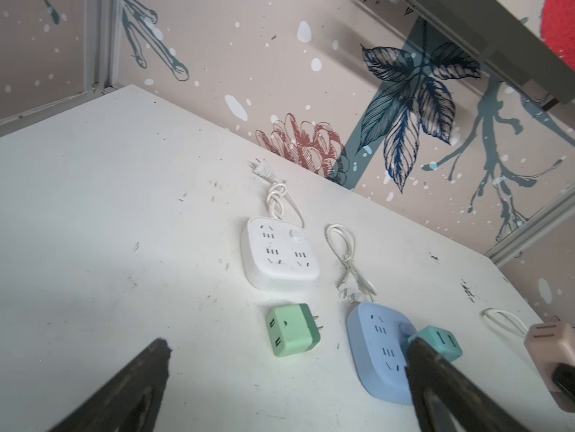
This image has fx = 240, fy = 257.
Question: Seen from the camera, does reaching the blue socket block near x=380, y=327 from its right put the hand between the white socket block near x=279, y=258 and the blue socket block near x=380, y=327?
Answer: no

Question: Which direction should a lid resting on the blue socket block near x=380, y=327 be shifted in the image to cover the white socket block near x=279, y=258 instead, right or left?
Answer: left

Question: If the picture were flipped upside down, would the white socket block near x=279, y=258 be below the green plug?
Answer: yes

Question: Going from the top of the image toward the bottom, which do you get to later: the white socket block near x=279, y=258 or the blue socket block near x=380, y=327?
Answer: the blue socket block

